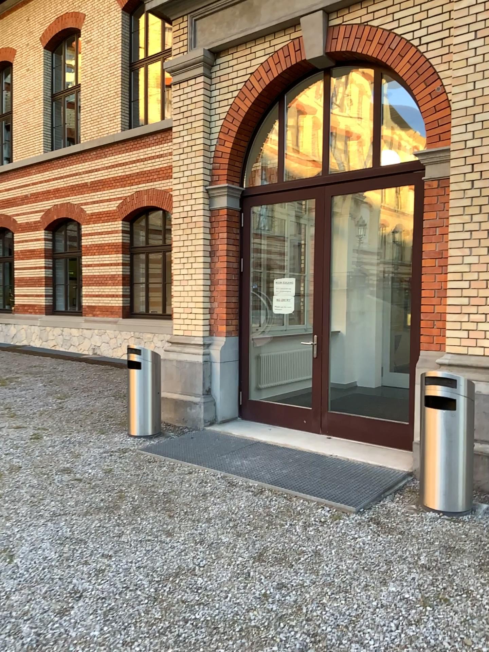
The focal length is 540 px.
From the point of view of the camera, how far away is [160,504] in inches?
159

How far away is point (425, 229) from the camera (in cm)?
491

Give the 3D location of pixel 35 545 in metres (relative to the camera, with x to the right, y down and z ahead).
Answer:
(-1.31, 1.43, 3.41)

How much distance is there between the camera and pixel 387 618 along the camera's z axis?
2.69m

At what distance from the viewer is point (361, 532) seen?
361 centimetres

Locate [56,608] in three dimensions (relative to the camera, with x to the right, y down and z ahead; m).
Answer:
(-0.96, 1.48, 2.76)

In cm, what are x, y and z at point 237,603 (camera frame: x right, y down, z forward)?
(-3, 149, 283)

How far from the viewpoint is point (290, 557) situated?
10.8ft

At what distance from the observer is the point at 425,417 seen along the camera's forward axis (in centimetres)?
400

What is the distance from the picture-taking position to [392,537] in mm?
3539

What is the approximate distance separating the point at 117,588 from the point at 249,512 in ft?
4.00

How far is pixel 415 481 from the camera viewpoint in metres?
4.42

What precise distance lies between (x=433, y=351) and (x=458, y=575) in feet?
7.08

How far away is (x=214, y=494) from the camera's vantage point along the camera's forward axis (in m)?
4.25
